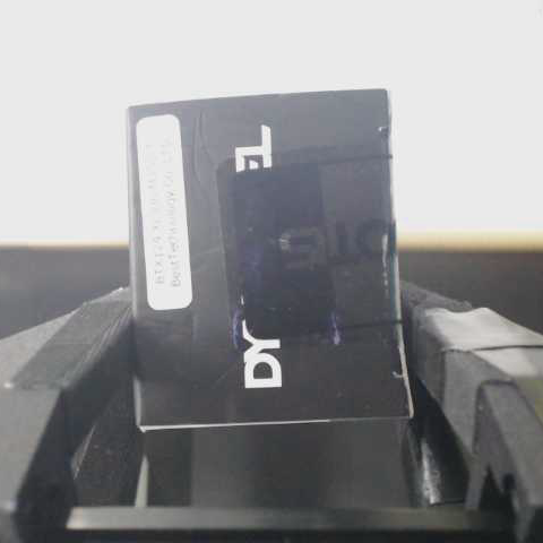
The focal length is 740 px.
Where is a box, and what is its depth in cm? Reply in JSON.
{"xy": [264, 274], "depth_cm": 12.1}
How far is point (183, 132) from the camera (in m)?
0.12
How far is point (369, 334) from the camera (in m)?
0.12
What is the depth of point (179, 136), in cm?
12.2
